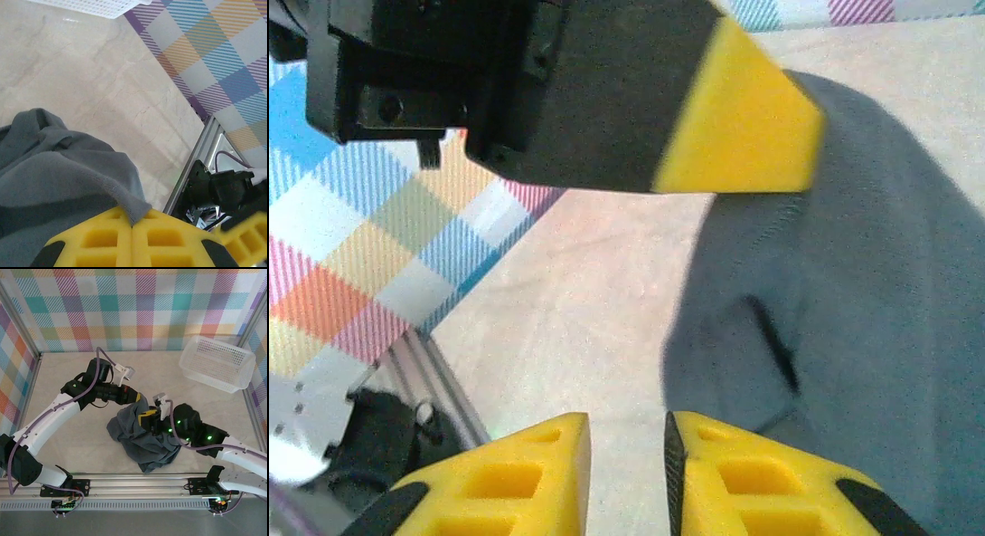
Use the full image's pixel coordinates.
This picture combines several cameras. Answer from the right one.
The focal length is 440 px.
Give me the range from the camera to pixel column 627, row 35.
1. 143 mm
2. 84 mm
2. 84 mm
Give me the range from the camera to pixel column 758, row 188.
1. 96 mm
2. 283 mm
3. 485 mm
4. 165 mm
1. 96 mm
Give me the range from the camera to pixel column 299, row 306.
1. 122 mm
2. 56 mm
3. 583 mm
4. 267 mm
3. 583 mm
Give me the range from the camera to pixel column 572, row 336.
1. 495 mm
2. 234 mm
1. 495 mm
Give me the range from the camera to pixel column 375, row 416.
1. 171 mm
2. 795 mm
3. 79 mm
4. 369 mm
4. 369 mm
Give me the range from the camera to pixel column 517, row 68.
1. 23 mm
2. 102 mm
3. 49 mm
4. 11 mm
2. 102 mm
